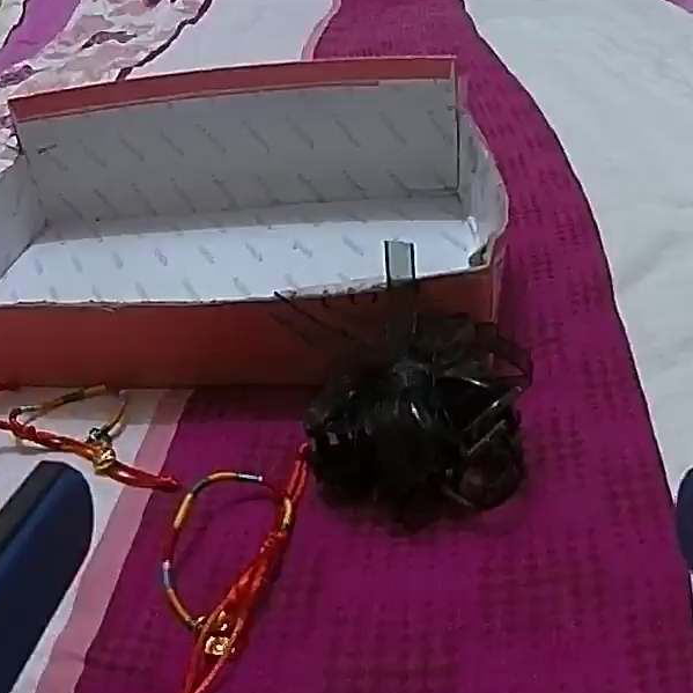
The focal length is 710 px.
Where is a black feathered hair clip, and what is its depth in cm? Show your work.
Position in the image: (413, 434)
Edge pixels: (307, 414), (518, 427)
Size in the image = sqrt((518 - 307)^2 + (427 - 414)^2) = 211 px
Physical size ≈ 6.9 cm
Depth = focal length * physical size / size in the image = 710 * 6.9 / 211 = 23.2 cm
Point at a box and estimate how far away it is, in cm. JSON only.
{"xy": [227, 226], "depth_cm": 40.4}
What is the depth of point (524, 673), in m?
0.17
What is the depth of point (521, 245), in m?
0.35
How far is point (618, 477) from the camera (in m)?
0.22
